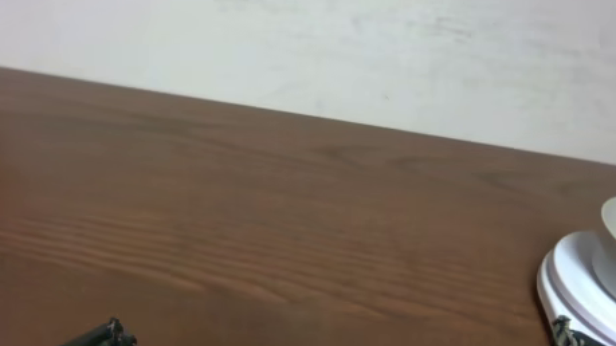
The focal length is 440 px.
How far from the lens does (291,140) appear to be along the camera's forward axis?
0.547 meters

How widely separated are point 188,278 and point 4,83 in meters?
0.455

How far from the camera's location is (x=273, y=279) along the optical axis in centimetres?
33.4

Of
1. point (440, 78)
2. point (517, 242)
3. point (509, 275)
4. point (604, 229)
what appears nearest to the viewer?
point (604, 229)

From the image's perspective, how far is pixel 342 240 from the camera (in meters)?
0.383

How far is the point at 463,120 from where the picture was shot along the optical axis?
23.30 inches

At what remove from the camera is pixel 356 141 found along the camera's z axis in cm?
56.2

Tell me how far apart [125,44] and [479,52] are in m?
0.469

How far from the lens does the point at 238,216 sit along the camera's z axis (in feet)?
1.312

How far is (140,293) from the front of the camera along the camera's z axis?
0.312m

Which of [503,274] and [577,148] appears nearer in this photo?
[503,274]

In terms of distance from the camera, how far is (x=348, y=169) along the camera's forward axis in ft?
1.625

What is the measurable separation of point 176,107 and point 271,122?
0.416 ft

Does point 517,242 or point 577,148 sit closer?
point 517,242

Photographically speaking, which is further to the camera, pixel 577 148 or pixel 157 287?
pixel 577 148

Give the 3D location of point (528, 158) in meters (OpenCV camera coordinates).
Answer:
(0.300, -0.020, 0.571)

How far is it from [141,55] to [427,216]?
44.4cm

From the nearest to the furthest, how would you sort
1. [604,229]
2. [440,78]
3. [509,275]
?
[604,229], [509,275], [440,78]

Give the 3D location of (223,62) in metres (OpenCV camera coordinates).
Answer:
(-0.112, -0.148, 0.608)

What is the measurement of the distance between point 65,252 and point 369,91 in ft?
1.333

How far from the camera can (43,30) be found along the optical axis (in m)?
0.627

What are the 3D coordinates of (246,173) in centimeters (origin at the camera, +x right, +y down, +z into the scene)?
(-6.4, 0.1, 46.8)

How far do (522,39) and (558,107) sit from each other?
10.9 cm
